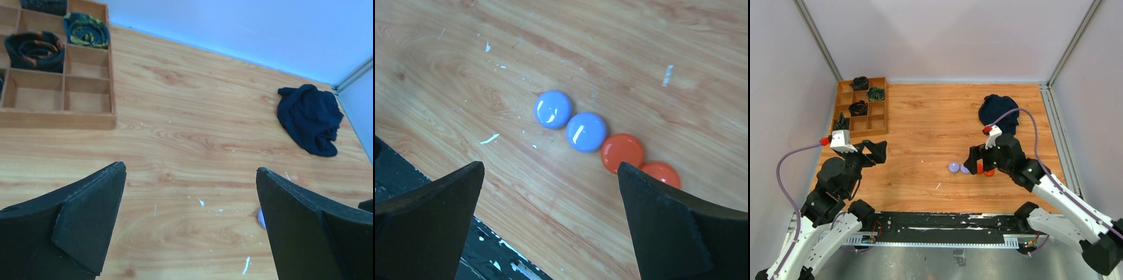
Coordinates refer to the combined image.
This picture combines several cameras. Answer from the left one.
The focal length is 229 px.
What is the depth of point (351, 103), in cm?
90.8
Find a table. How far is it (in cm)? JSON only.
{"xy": [191, 167], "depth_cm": 47.6}
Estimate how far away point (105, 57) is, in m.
0.497
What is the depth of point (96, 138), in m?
0.431
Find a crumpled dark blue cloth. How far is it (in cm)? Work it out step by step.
Pixel: (310, 118)
Edges: (303, 149), (313, 85)
Size in pixels = √((313 − 303)² + (149 − 85)²) = 65 px
Physical size ≈ 17.7 cm
Depth = focal length × physical size / size in pixels = 229 × 17.7 / 65 = 62.4 cm
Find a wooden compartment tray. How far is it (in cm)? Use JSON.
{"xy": [58, 120], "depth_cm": 39.1}
